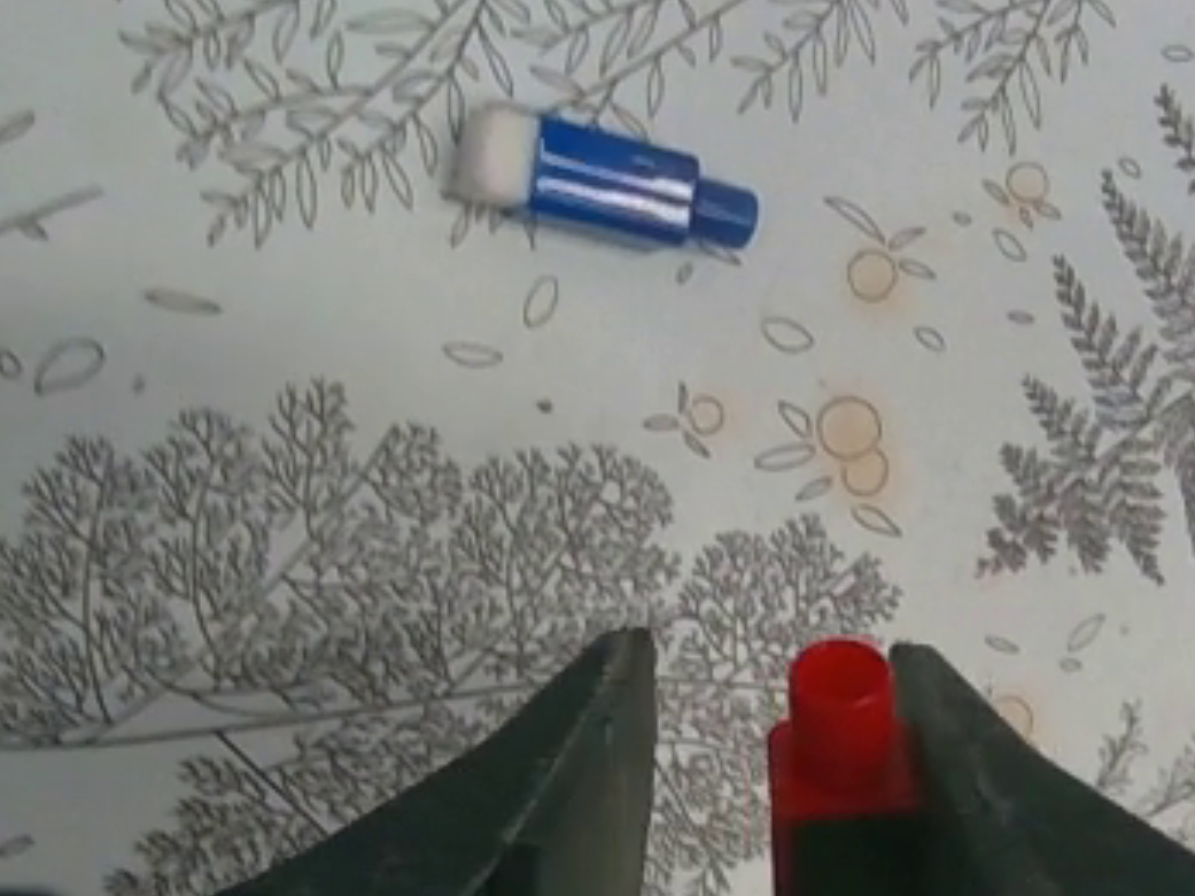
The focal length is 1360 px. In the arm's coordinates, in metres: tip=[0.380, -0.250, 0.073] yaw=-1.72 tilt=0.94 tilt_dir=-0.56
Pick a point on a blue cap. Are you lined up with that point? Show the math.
Blue cap: at (724, 211)
Where the gripper would land if lowered straight down: (596, 619)
Gap right in the picture: about 0.014 m
Gap up in the picture: about 0.058 m
Picture right, in the arm's axes = (cos(yaw), sin(yaw)) = (cos(-1.72), sin(-1.72)) = (-0.149, -0.989)
Picture up, in the arm's axes = (-sin(yaw), cos(yaw)) = (0.989, -0.149)
Move = gap right * picture right + gap up * picture up = 0.014 * (-0.149, -0.989) + 0.058 * (0.989, -0.149) = (0.055, -0.022) m
Target = tip + move = (0.380, -0.250) + (0.055, -0.022) = (0.435, -0.272) m
Length of the move = sqrt(0.055^2 + (-0.022)^2) = 0.059 m
Lined up (within 0.02 m)? 0.059 >= 0.02, so no
